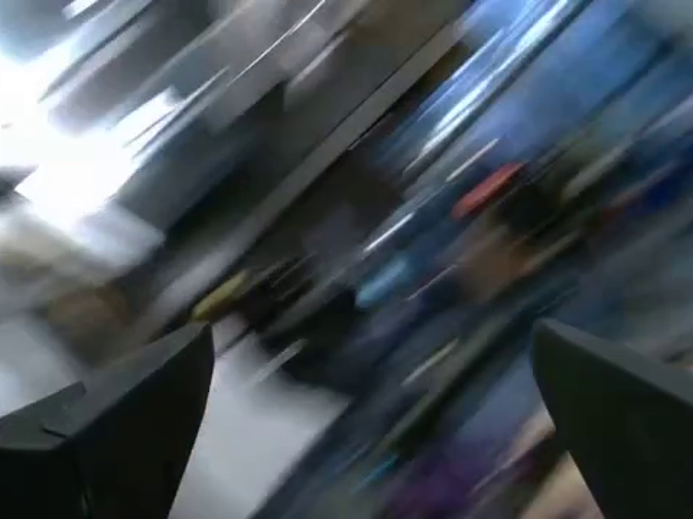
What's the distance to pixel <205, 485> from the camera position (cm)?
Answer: I'd say 287.4 cm.
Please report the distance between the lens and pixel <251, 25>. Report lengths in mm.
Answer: 3450 mm or so.
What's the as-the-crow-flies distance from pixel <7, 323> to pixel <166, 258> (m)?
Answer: roughly 1.159 m
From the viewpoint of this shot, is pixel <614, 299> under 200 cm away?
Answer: no
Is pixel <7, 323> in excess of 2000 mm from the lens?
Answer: yes
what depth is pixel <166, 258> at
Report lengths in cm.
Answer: I'd say 368.9 cm.
